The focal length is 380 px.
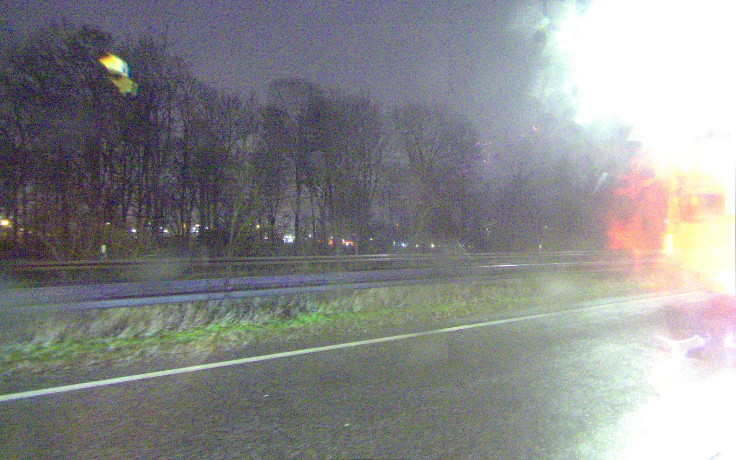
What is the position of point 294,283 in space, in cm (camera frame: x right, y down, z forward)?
(-125, 79, 616)

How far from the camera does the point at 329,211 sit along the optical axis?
1019 inches

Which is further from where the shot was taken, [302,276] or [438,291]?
[438,291]

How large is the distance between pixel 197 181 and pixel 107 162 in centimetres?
562

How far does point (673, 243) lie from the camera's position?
7.90 m

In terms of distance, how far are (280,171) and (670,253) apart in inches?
779

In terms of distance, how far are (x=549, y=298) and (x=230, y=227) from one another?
1798cm

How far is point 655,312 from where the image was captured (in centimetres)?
716

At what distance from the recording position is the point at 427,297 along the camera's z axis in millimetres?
7484

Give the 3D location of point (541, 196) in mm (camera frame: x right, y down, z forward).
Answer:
(24997, -5066, 55352)

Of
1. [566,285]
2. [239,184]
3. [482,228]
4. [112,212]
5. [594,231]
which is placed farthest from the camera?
[482,228]

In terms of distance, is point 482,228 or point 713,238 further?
point 482,228

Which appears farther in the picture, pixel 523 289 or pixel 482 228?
pixel 482 228

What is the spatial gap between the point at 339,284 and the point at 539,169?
187 feet

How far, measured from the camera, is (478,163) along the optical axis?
41.2m

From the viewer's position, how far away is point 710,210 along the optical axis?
7.37 m

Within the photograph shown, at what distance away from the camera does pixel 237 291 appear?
5683 mm

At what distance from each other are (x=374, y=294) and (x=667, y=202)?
6518 millimetres

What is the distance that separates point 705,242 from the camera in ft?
24.4

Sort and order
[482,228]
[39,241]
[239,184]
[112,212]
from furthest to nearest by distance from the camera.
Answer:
[482,228]
[112,212]
[239,184]
[39,241]

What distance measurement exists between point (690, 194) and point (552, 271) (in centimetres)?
329

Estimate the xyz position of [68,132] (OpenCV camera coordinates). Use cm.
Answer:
(-1710, -544, 2136)

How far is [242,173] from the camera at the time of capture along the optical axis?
22.2 meters
